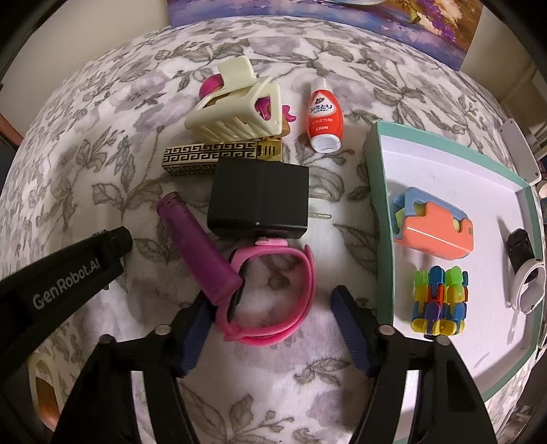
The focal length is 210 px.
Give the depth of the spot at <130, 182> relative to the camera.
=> Approx. 139 mm
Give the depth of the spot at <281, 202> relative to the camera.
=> Approx. 105 mm
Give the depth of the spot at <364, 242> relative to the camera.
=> Approx. 126 mm
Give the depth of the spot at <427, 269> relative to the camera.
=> Approx. 118 mm
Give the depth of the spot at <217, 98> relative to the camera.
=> Approx. 109 mm
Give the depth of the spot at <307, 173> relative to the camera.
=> Approx. 110 mm
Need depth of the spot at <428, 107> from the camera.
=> Approx. 156 mm
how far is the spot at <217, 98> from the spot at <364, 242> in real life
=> Approx. 132 mm
